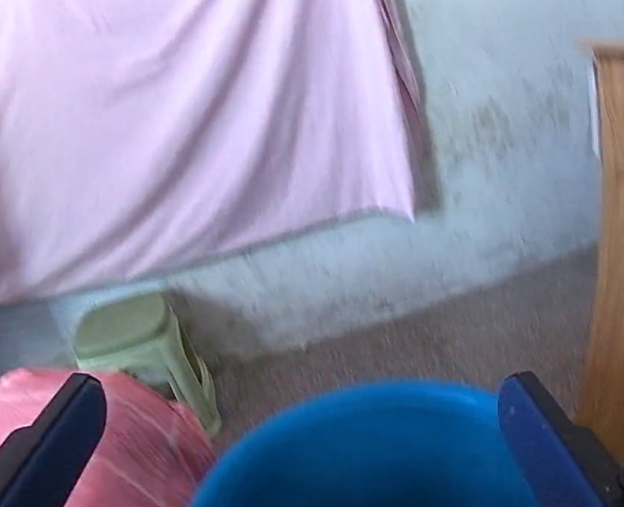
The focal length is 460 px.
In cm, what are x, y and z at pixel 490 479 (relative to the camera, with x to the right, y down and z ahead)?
(14.6, 18.3, 32.1)

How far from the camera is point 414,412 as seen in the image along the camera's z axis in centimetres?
35.6

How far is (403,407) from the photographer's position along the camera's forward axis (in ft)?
1.179

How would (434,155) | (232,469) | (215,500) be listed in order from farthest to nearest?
(434,155) > (232,469) > (215,500)

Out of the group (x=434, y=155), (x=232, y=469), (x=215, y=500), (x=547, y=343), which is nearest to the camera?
(x=215, y=500)

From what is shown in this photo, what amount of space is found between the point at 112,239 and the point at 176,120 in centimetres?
31.6

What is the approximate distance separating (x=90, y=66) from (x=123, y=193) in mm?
304

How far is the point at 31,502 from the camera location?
2.55 inches

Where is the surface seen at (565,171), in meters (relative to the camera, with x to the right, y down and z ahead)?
(0.793, -0.252, 1.266)

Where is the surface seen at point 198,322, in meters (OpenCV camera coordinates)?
(-0.296, 0.181, 1.171)

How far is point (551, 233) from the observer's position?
1328mm

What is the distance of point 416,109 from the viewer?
1.056m

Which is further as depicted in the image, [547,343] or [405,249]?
[405,249]

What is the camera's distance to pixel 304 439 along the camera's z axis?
36.0 centimetres

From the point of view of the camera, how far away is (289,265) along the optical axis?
1173mm

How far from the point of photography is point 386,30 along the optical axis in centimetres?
93.5

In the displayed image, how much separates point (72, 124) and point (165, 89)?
0.752ft

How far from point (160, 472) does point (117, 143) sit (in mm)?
787

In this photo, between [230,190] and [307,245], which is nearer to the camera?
[230,190]

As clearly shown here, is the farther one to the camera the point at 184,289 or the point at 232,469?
the point at 184,289

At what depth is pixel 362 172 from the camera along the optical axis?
3.602ft

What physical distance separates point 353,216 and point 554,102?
71.2 centimetres

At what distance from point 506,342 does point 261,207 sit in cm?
69.9
